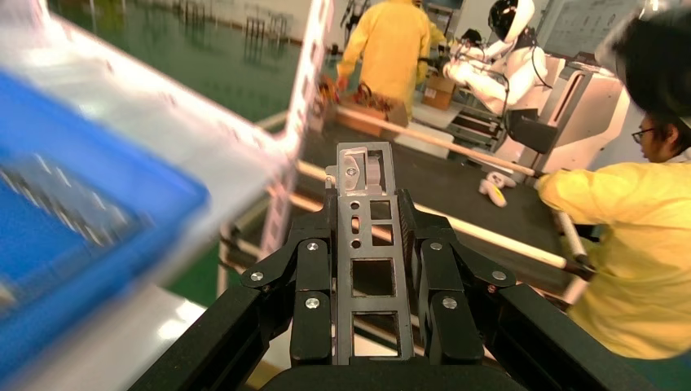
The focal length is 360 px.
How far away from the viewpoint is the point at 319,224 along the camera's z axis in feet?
0.450

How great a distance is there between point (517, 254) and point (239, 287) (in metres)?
1.201

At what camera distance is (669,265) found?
98.7 cm

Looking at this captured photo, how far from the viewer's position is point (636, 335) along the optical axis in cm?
111.1

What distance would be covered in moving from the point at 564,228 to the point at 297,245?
4.770 ft

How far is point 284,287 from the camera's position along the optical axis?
4.32 inches

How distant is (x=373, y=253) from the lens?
147 mm

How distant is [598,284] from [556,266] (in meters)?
0.185

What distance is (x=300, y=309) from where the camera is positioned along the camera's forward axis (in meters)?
0.094

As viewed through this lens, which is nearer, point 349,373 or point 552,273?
point 349,373

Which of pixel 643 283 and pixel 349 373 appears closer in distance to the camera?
pixel 349 373

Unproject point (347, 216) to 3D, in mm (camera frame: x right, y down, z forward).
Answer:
(1, 7, 157)

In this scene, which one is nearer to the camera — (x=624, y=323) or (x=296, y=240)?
(x=296, y=240)

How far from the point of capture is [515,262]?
1.125m

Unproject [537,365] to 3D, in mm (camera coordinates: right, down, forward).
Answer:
(49, 42, 90)

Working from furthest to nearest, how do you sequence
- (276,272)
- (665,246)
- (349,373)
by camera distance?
(665,246), (276,272), (349,373)

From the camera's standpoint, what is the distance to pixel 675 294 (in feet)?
3.279

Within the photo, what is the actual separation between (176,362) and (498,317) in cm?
8.5

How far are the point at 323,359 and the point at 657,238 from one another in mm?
1292

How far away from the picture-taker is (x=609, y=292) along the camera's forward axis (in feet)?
3.705

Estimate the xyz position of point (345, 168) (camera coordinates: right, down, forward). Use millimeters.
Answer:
(-1, -16, 175)

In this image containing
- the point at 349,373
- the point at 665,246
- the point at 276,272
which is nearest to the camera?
the point at 349,373
